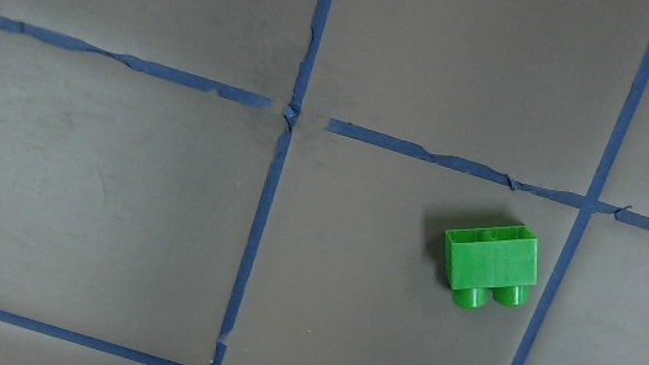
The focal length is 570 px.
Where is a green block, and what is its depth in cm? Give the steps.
Location: (491, 265)
Endpoints: (445, 267), (537, 264)
Apparent size = sqrt((537 - 445)**2 + (267 - 264)**2) = 92 px
Actual size ~ 6.6 cm
Depth = focal length * actual size / apparent size = 570 * 6.6 / 92 = 40.9 cm
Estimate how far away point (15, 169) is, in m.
0.46
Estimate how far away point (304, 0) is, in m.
0.41
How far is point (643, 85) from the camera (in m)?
0.42
